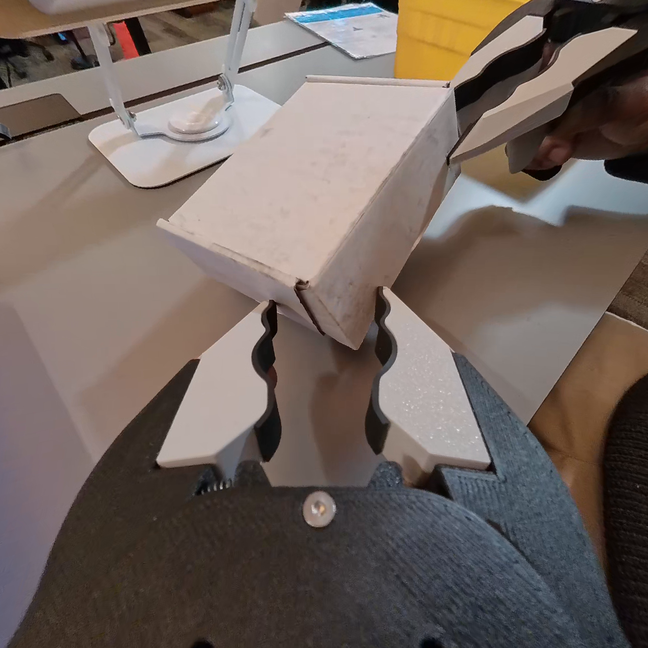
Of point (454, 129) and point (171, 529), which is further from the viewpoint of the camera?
point (454, 129)

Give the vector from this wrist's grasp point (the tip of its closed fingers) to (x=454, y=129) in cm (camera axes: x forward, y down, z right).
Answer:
(1.5, -10.6, 8.1)

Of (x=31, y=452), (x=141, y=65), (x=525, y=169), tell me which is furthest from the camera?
(x=141, y=65)

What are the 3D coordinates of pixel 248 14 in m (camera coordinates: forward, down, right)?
(0.275, -0.314, -0.077)

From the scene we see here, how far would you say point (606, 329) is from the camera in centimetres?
29.5

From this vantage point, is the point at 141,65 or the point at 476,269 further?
the point at 141,65

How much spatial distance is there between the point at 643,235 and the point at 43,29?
49.8 centimetres

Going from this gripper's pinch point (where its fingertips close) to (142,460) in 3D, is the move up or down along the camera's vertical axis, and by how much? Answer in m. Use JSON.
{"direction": "down", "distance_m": 0.045}

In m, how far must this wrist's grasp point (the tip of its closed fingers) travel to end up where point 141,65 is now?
0.597

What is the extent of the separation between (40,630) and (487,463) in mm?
83

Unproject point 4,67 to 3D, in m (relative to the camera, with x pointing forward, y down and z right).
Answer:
(2.170, -2.048, -2.550)

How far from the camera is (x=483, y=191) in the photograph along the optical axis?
0.287 metres

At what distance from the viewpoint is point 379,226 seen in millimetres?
137

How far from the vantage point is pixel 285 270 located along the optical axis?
0.117 metres

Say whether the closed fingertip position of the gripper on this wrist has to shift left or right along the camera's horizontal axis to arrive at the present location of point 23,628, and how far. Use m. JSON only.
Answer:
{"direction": "left", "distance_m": 0.045}

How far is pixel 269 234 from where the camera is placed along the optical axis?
129mm

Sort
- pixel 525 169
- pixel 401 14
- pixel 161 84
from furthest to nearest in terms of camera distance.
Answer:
pixel 161 84 → pixel 401 14 → pixel 525 169

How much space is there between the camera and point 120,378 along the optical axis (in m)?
0.182

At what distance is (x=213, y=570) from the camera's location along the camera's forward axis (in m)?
0.043

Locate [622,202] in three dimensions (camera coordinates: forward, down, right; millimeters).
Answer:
(278, -124, 305)

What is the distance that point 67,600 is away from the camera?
0.140 ft

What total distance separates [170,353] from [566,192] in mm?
408

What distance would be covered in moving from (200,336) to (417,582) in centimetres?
19.1

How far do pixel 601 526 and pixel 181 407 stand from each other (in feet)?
1.001

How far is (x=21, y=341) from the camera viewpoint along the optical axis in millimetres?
195

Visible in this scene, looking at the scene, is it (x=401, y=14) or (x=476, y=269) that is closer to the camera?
(x=476, y=269)

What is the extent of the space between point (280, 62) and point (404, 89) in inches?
17.56
